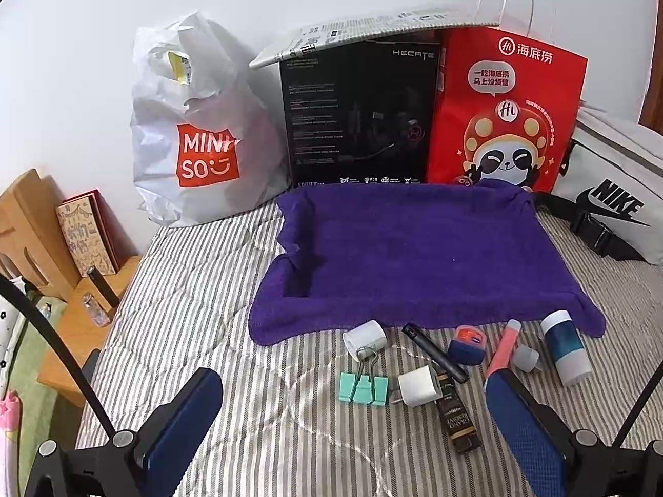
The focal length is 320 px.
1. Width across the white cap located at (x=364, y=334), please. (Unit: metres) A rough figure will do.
0.04 m
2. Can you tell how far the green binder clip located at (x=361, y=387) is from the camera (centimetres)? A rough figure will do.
26 cm
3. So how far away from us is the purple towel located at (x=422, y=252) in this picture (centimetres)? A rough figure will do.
38 cm
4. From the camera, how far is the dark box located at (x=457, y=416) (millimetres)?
239 mm
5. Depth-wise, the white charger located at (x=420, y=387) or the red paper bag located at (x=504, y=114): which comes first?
the white charger
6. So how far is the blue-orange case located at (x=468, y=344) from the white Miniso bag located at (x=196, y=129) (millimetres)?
389 mm
